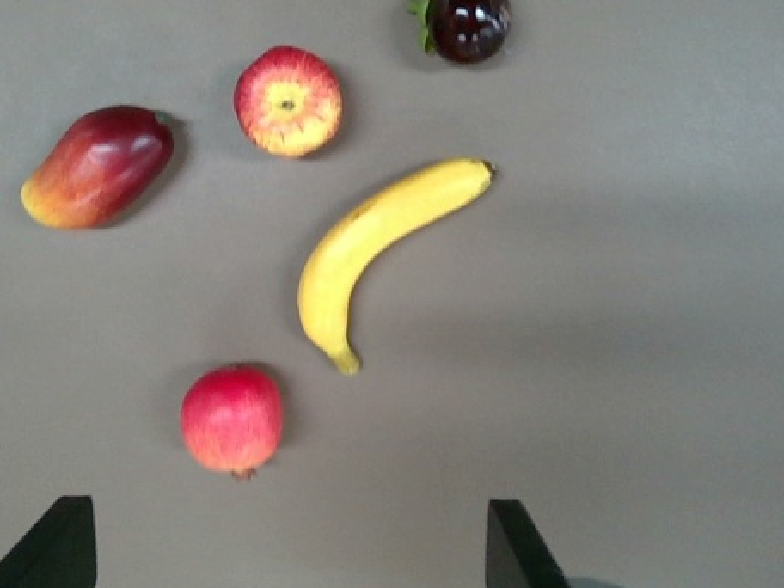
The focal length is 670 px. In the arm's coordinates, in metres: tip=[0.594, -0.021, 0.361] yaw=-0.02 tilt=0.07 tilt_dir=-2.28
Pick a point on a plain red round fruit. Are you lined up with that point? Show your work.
Plain red round fruit: at (232, 413)
Where the gripper would land: (339, 301)
Offset right in the image ≈ -0.077 m
Offset up in the image ≈ -0.077 m
Image right, in the arm's axes = (cos(yaw), sin(yaw)) = (cos(-0.02), sin(-0.02)) = (1.000, -0.020)
Image up, in the arm's axes = (-sin(yaw), cos(yaw)) = (0.020, 1.000)
Move = offset right * image right + offset up * image up = -0.077 * (1.000, -0.020) + (-0.077) * (0.020, 1.000) = (-0.079, -0.075) m
Target = tip + move = (0.594, -0.021) + (-0.079, -0.075) = (0.515, -0.096) m
Distance to move = sqrt((-0.079)^2 + (-0.075)^2) = 0.109 m
Lined up (within 0.02 m)? 0.109 >= 0.02, so no
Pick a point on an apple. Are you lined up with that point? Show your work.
Apple: at (286, 93)
Where the gripper would land: (339, 301)
Offset right in the image ≈ -0.031 m
Offset up in the image ≈ 0.145 m
Image right, in the arm's axes = (cos(yaw), sin(yaw)) = (cos(-0.02), sin(-0.02)) = (1.000, -0.020)
Image up, in the arm's axes = (-sin(yaw), cos(yaw)) = (0.020, 1.000)
Move = offset right * image right + offset up * image up = -0.031 * (1.000, -0.020) + 0.145 * (0.020, 1.000) = (-0.028, 0.146) m
Target = tip + move = (0.594, -0.021) + (-0.028, 0.146) = (0.566, 0.125) m
Distance to move = sqrt((-0.028)^2 + 0.146^2) = 0.149 m
Lined up (within 0.02 m)? 0.149 >= 0.02, so no
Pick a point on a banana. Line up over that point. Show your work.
Banana: at (432, 193)
Where the gripper would land: (339, 301)
Offset right in the image ≈ 0.067 m
Offset up in the image ≈ 0.078 m
Image right, in the arm's axes = (cos(yaw), sin(yaw)) = (cos(-0.02), sin(-0.02)) = (1.000, -0.020)
Image up, in the arm's axes = (-sin(yaw), cos(yaw)) = (0.020, 1.000)
Move = offset right * image right + offset up * image up = 0.067 * (1.000, -0.020) + 0.078 * (0.020, 1.000) = (0.069, 0.077) m
Target = tip + move = (0.594, -0.021) + (0.069, 0.077) = (0.663, 0.056) m
Distance to move = sqrt(0.069^2 + 0.077^2) = 0.103 m
Lined up to begin with (within 0.02 m)? 0.103 >= 0.02, so no
